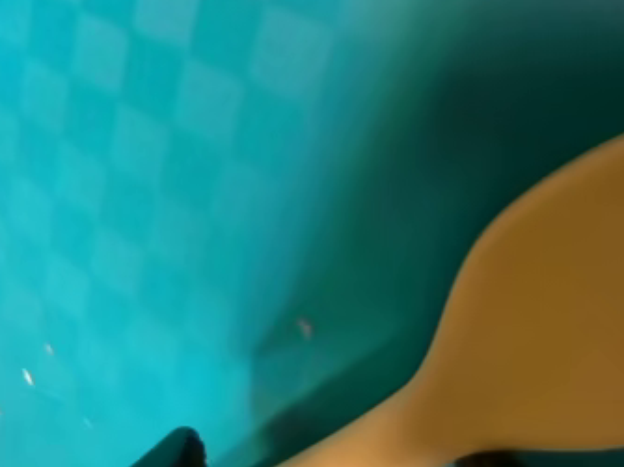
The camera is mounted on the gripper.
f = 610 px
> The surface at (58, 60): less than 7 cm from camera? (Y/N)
N
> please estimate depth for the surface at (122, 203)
11.9 cm
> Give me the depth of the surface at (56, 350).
13.9 cm
